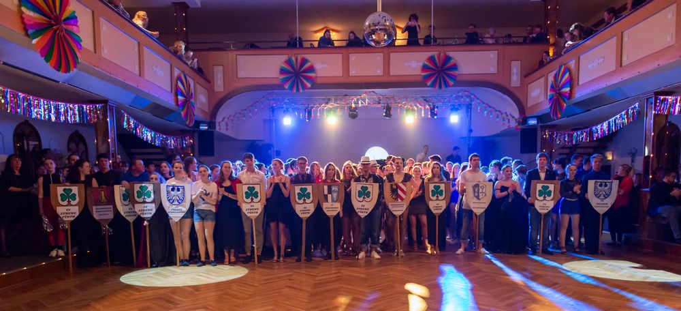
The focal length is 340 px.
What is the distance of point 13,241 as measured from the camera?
487 cm

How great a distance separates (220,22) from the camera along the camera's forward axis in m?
11.1

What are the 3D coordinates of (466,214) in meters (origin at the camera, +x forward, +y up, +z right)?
(5.33, -0.92, 1.95)

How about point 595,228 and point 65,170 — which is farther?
point 65,170

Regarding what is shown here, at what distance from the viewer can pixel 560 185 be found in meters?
5.11

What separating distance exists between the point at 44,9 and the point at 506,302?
570cm

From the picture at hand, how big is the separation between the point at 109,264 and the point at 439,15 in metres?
10.6

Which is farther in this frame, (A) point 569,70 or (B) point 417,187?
(A) point 569,70

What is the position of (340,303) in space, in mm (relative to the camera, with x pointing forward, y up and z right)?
(3344, -1437, 3)

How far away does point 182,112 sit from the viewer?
24.2 feet

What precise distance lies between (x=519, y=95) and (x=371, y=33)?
706 cm

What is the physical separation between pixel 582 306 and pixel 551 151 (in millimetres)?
6491

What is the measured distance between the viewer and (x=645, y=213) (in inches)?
215

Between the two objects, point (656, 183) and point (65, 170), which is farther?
point (65, 170)

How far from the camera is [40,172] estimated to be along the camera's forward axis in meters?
5.29

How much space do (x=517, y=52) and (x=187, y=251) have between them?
854 cm

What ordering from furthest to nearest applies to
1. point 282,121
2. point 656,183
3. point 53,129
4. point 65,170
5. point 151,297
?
1. point 282,121
2. point 53,129
3. point 65,170
4. point 656,183
5. point 151,297

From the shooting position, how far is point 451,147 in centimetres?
1248

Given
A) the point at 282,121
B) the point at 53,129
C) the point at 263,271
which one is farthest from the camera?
the point at 282,121

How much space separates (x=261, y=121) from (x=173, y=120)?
4.77 m

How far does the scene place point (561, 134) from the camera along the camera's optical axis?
855 cm

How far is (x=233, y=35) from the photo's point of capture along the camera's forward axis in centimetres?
1219

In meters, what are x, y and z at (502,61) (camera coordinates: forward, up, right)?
(8.62, 2.37, 4.08)
